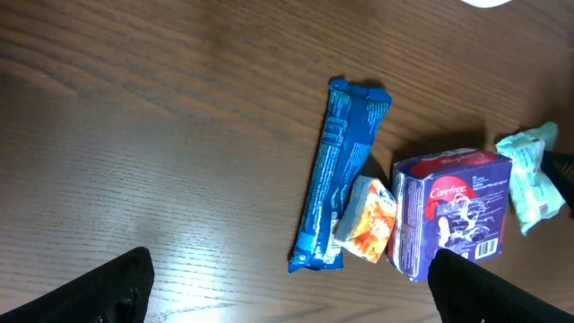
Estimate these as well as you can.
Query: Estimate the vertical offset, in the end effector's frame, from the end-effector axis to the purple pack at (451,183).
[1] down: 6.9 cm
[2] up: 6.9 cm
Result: 1
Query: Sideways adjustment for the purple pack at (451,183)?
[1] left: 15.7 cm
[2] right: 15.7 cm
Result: 2
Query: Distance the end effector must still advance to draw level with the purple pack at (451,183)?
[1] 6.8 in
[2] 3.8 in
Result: 1
